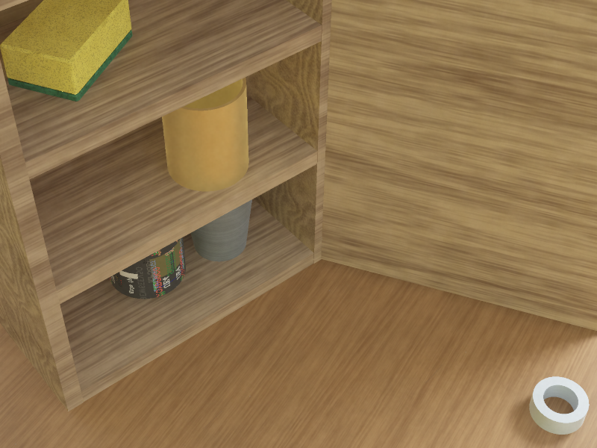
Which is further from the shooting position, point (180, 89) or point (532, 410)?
point (532, 410)

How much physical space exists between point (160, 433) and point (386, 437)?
206 millimetres

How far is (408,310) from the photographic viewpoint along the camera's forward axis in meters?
1.018

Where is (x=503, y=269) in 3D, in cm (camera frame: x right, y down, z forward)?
(20.1, 4.4, 98.4)

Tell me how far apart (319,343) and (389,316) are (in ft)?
0.260

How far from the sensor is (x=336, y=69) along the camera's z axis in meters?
0.884

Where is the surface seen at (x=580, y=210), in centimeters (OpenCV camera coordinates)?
(25.3, -1.2, 90.1)

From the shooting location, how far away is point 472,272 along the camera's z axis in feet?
3.283

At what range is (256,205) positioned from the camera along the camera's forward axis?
1.099 metres

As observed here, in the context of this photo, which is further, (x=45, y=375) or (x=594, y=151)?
(x=45, y=375)

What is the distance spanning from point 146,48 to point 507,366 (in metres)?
0.456

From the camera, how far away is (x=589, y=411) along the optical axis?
3.069ft

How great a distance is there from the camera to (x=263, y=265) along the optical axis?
1.037m

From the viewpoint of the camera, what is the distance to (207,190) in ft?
2.977

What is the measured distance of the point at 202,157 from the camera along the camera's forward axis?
2.886ft

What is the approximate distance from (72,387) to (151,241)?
162mm

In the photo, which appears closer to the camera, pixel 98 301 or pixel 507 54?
pixel 507 54
